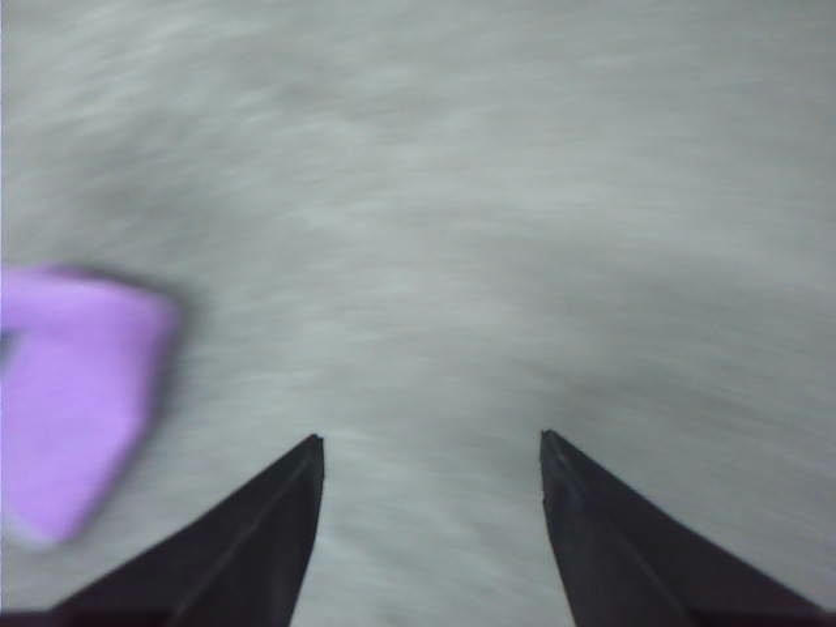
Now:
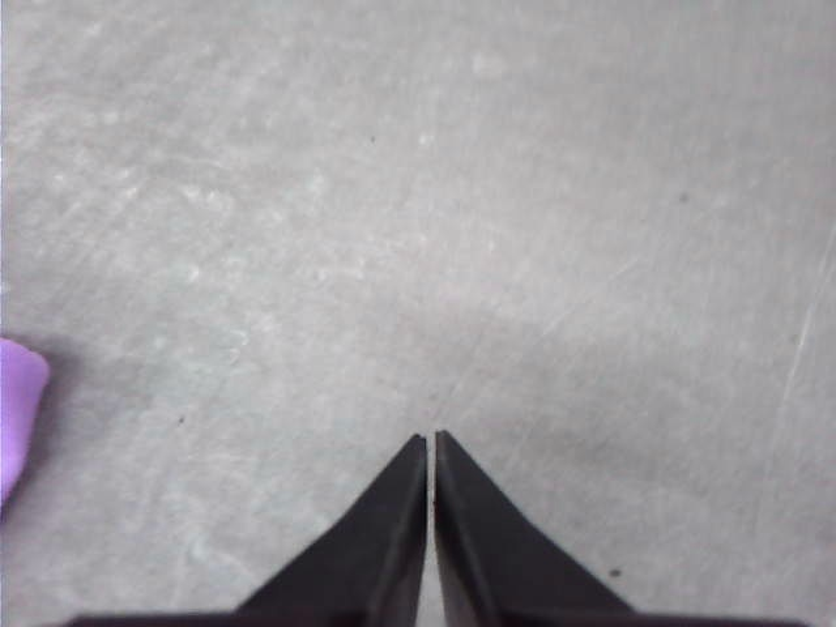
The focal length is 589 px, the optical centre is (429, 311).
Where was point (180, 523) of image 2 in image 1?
hidden
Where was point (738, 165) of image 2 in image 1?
out of view
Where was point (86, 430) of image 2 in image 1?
[205, 388]
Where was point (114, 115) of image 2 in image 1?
[239, 27]
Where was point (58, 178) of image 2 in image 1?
[184, 97]
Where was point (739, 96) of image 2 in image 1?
out of view
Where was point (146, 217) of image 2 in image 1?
[272, 148]
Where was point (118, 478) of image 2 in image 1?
[236, 446]
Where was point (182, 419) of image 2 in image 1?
[305, 387]
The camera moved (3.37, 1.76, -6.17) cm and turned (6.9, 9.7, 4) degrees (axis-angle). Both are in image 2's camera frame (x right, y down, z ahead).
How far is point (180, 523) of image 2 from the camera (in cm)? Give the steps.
In image 1: hidden, so can't triangulate
Depth ≈ 31.4 cm
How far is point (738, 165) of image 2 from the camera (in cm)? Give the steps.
In image 1: out of view, so can't triangulate
Depth ≈ 41.4 cm
